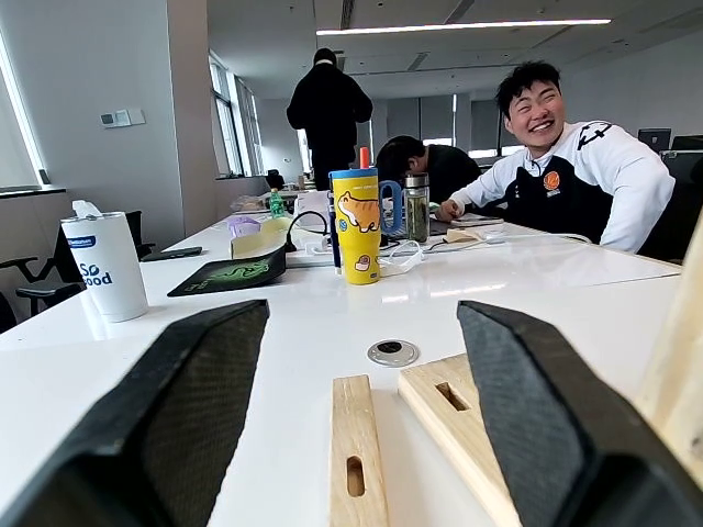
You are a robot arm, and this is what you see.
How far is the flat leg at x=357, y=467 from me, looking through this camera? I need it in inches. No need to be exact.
9
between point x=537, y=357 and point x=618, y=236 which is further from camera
point x=618, y=236
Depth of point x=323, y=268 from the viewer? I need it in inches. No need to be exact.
30
